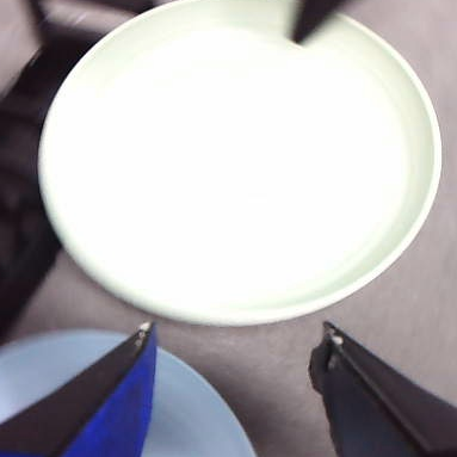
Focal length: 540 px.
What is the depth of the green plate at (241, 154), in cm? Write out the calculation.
Physical size ≈ 21.5 cm
Opposite edges: (39, 159), (440, 159)
Apparent size = 440 − 39 = 401 px
Depth = focal length × physical size / apparent size = 540 × 21.5 / 401 = 29.0 cm
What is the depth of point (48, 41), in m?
0.412
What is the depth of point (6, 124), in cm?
32.3
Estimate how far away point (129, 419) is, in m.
0.105
